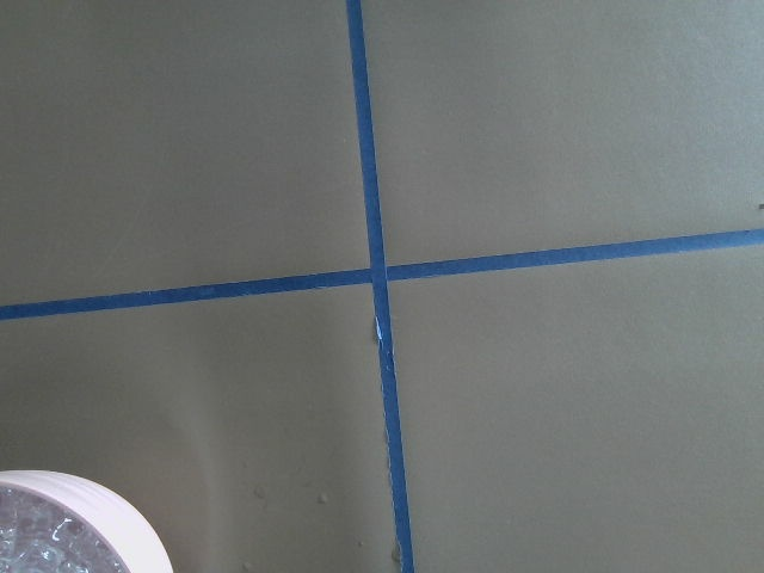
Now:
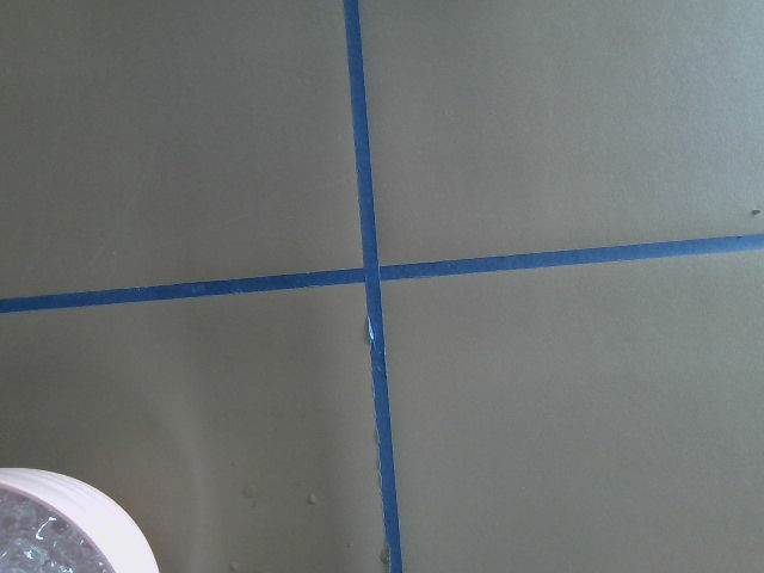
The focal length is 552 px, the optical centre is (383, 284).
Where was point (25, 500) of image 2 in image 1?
[42, 502]
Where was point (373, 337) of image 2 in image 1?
[381, 337]
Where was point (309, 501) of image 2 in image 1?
[320, 501]
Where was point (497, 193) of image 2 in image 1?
[502, 192]
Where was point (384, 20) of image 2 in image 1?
[388, 22]
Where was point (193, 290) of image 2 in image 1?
[203, 293]
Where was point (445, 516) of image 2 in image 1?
[456, 514]
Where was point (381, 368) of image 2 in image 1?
[389, 367]
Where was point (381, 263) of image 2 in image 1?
[388, 263]
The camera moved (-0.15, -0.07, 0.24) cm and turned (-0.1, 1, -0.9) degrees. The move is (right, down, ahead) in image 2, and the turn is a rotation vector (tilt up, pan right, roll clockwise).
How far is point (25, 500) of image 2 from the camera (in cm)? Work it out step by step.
In image 1: (42, 502)
Lens distortion: small
Corrected for the turn = (42, 502) rotated by (0.1, -1, 0.9) degrees = (25, 498)
Disparity in y = 498 - 500 = -2 px, too small to triangulate
Estimated depth ≈ 33.8 cm
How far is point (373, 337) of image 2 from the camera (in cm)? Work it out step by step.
In image 1: (381, 337)
Lens distortion: small
Corrected for the turn = (381, 337) rotated by (0.1, -1, 0.9) degrees = (371, 336)
Disparity in x = 371 - 373 = -2 px, too small to triangulate
Estimated depth ≈ 38.0 cm
